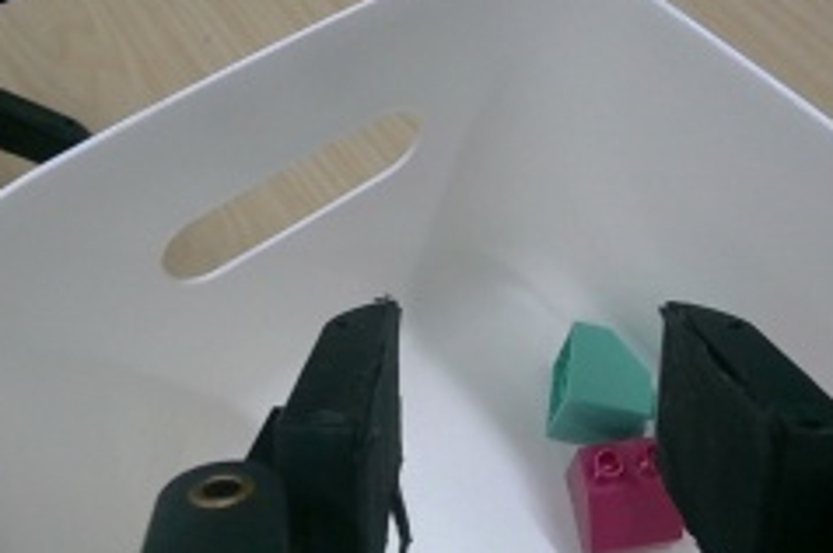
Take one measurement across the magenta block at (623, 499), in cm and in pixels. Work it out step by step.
True size ~ 3.5 cm
Endpoints: (611, 444), (634, 546)
Size in the image = sqrt((634 - 611)**2 + (546 - 444)**2) = 105 px
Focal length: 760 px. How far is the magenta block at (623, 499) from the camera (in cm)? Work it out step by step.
Distance from the camera = focal length * true size / size in the image = 760 * 3.5 / 105 = 25.3 cm
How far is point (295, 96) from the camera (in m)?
0.191
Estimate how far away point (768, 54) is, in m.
0.384
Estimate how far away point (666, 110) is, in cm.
20.2
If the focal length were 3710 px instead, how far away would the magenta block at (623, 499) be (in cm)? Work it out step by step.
Distance from the camera = focal length * true size / size in the image = 3710 * 3.5 / 105 = 123.7 cm
